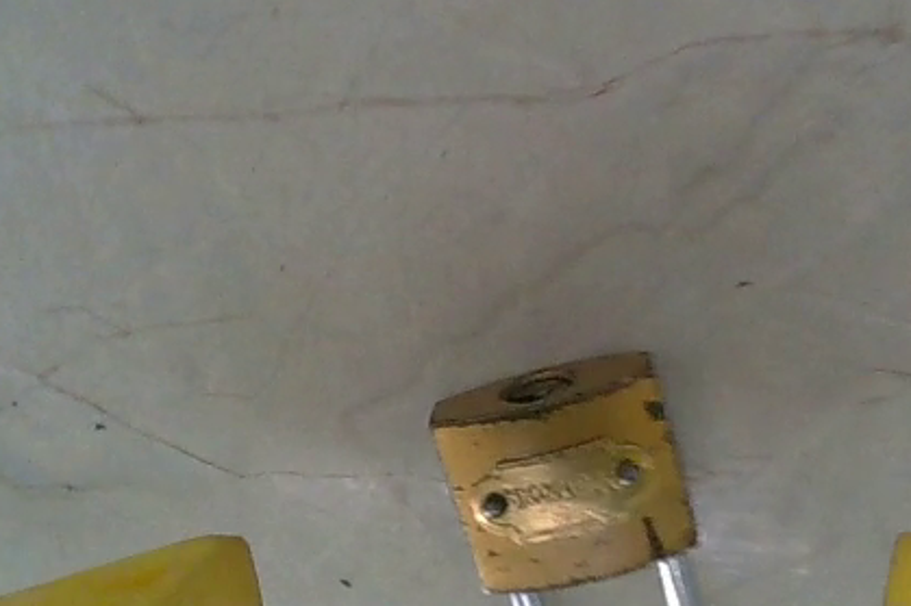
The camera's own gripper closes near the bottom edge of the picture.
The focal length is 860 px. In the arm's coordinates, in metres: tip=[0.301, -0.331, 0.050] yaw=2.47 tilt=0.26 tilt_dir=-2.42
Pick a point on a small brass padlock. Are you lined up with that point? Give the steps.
Small brass padlock: at (559, 472)
Spot straight below the gripper: (564, 510)
Offset right in the image ≈ 0.000 m
Offset up in the image ≈ 0.005 m
Image right, in the arm's axes = (cos(yaw), sin(yaw)) = (cos(2.47), sin(2.47)) = (-0.783, 0.622)
Image up, in the arm's axes = (-sin(yaw), cos(yaw)) = (-0.622, -0.783)
Move = offset right · image right + offset up · image up = 0.000 · (-0.783, 0.622) + 0.005 · (-0.622, -0.783) = (-0.003, -0.004) m
Goal = tip + move = (0.301, -0.331) + (-0.003, -0.004) = (0.298, -0.335) m
Distance to move = √((-0.003)² + (-0.004)²) = 0.005 m
Lined up (within 0.02 m)? 0.005 < 0.02, so yes
